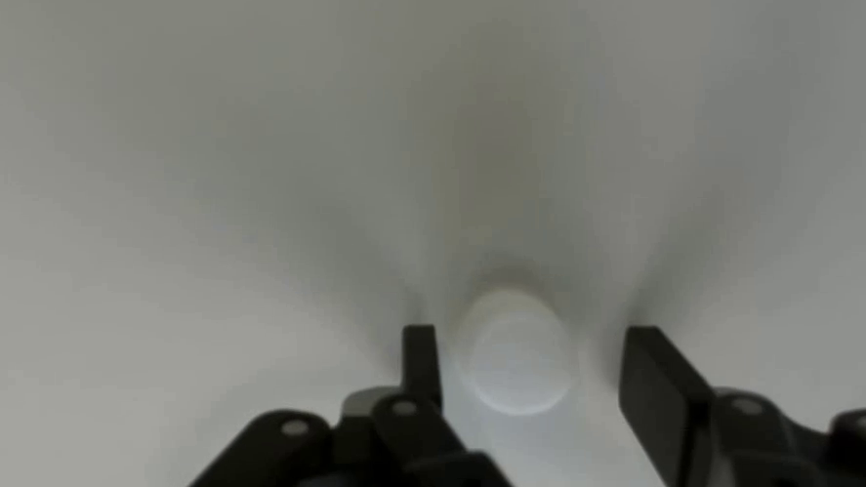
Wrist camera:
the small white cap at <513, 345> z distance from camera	6.3 inches.
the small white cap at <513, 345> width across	1.2 inches.
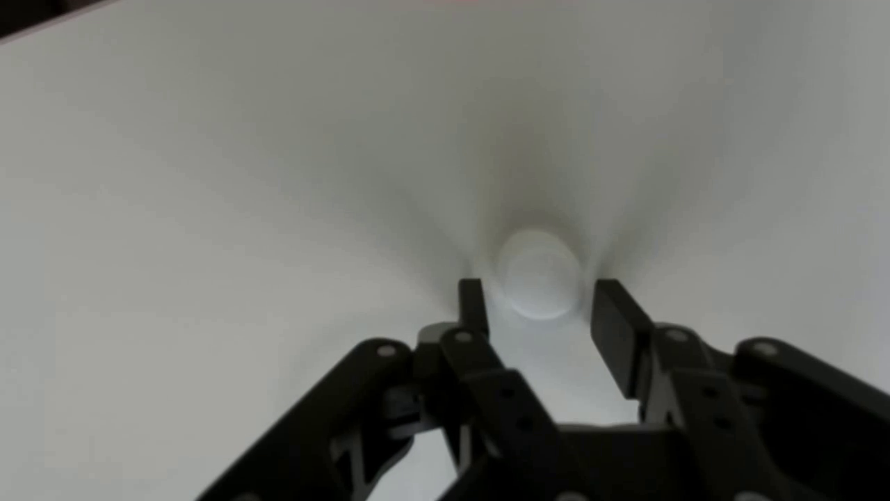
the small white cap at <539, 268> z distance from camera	6.4 inches.
